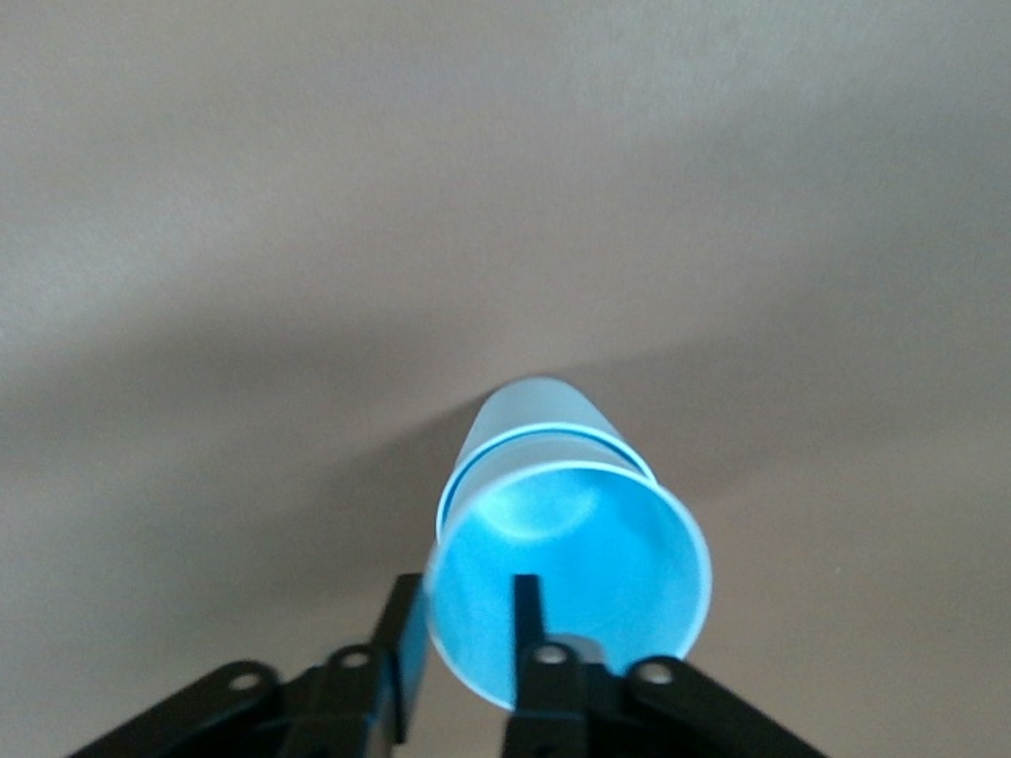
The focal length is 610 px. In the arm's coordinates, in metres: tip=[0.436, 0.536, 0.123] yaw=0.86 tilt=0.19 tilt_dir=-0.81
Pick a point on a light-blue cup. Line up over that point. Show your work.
Light-blue cup: at (569, 575)
Spot straight below the gripper: (487, 436)
Offset right in the picture ≈ 0.032 m
Offset up in the picture ≈ -0.029 m
Picture right, in the arm's axes = (cos(yaw), sin(yaw)) = (cos(0.86), sin(0.86)) = (0.652, 0.758)
Picture up, in the arm's axes = (-sin(yaw), cos(yaw)) = (-0.758, 0.652)
Move = offset right * picture right + offset up * picture up = 0.032 * (0.652, 0.758) + (-0.029) * (-0.758, 0.652) = (0.043, 0.005) m
Goal = tip + move = (0.436, 0.536) + (0.043, 0.005) = (0.479, 0.541) m
Length of the move = sqrt(0.043^2 + 0.005^2) = 0.043 m
Lined up before the move (within 0.02 m)? 0.043 >= 0.02, so no
